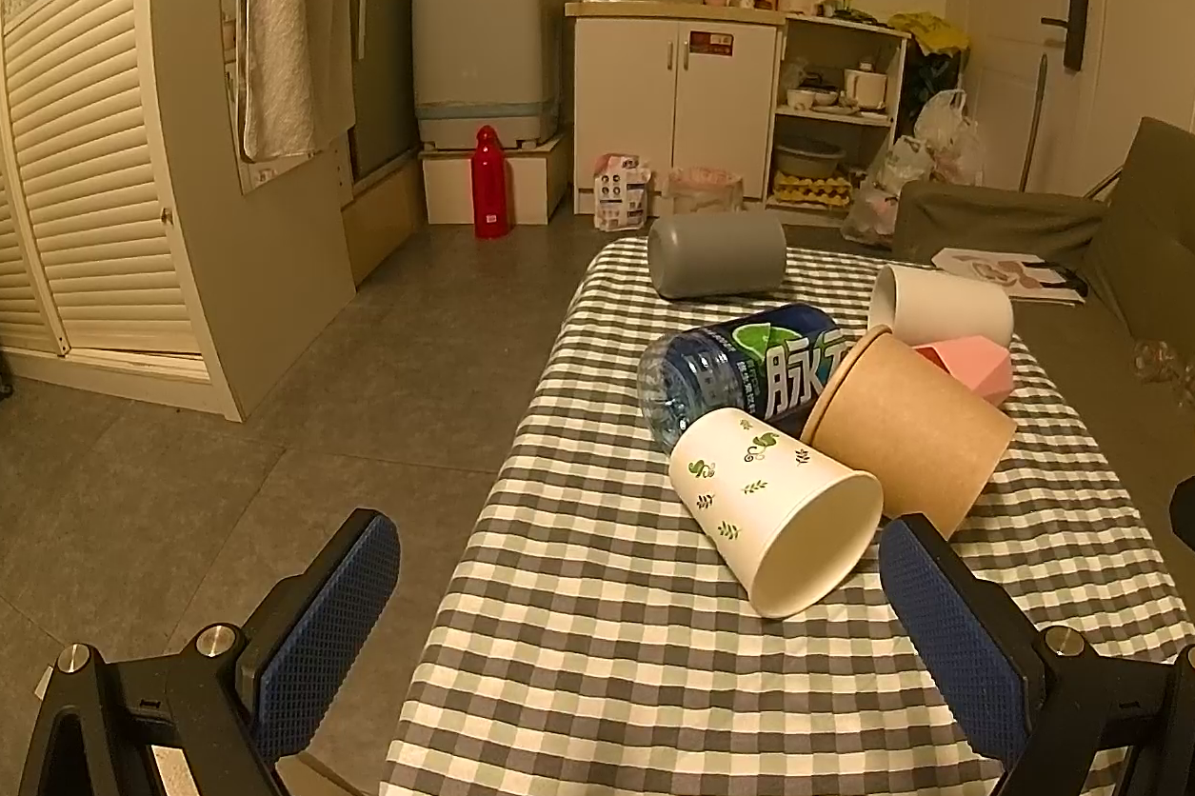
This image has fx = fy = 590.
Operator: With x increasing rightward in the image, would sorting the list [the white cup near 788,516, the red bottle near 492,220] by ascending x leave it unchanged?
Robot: No
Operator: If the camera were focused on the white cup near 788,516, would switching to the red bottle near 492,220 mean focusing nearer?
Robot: No
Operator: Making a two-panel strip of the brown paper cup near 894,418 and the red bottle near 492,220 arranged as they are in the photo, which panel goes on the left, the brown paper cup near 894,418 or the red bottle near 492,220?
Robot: The red bottle
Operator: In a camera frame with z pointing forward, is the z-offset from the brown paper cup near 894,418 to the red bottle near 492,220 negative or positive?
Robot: Positive
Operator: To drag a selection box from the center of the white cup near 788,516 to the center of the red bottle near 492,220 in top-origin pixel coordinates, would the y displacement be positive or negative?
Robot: Negative
